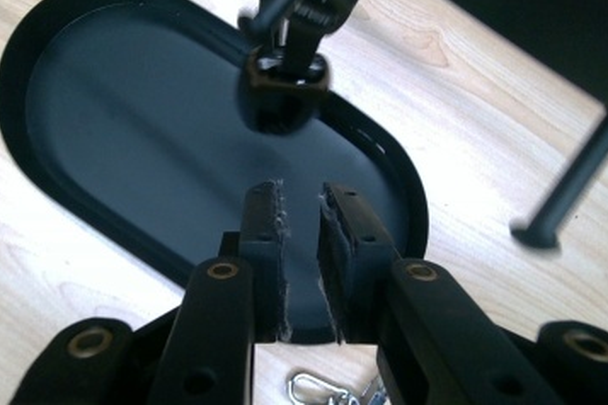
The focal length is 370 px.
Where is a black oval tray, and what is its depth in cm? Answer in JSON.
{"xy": [131, 142], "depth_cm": 25.8}
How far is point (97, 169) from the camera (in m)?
0.26
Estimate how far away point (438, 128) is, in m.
0.27
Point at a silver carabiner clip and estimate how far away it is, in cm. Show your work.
Location: (298, 378)
Edges: (288, 388), (346, 388)
Span in pixels = 346 − 288 = 58 px
True span ≈ 4.0 cm
Distance = focal length × true span / span in pixels = 370 × 4.0 / 58 = 25.5 cm
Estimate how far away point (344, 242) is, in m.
0.08
